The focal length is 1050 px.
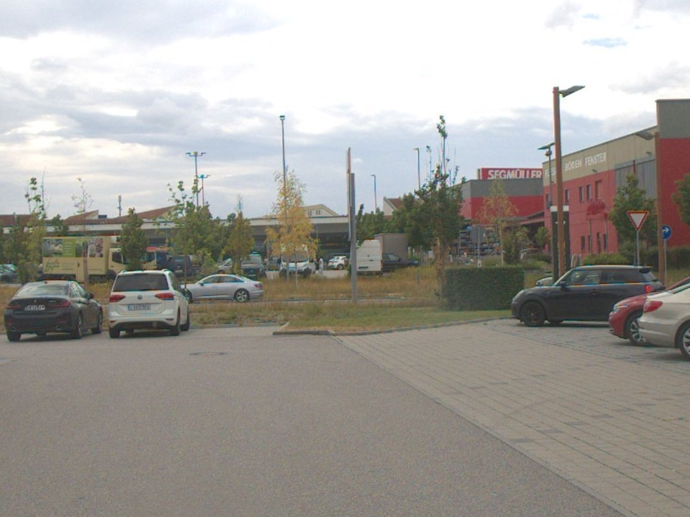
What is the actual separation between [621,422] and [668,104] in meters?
69.0

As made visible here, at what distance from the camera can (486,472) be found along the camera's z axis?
311 inches

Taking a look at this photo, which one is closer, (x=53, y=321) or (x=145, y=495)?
(x=145, y=495)

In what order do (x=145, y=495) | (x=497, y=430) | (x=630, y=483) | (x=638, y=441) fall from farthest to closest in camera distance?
(x=497, y=430) → (x=638, y=441) → (x=630, y=483) → (x=145, y=495)

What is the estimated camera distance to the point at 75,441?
360 inches

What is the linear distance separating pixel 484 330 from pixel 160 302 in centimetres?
809

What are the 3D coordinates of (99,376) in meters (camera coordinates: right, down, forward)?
(-3.46, 1.58, 14.82)

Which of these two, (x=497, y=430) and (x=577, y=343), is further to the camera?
(x=577, y=343)

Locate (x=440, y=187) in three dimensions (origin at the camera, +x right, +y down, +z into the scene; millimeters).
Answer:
(3193, -2261, 35249)

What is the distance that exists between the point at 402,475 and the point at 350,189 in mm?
34651

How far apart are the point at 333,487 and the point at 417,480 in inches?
25.8

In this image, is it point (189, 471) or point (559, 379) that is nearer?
point (189, 471)

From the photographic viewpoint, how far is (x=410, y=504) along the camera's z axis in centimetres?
676

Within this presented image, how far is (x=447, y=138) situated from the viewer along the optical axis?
3529 cm

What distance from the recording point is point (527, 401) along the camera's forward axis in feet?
39.4

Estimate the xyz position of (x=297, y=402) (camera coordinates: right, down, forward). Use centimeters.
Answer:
(-54, 157, 1199)

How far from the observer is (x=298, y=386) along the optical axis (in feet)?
44.4

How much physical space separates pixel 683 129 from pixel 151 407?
69532mm

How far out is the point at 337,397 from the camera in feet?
40.9

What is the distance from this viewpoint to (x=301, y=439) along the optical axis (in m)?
9.41

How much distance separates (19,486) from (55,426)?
117 inches

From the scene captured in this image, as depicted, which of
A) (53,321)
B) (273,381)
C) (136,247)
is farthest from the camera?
(136,247)

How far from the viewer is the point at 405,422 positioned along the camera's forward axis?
10.5 m
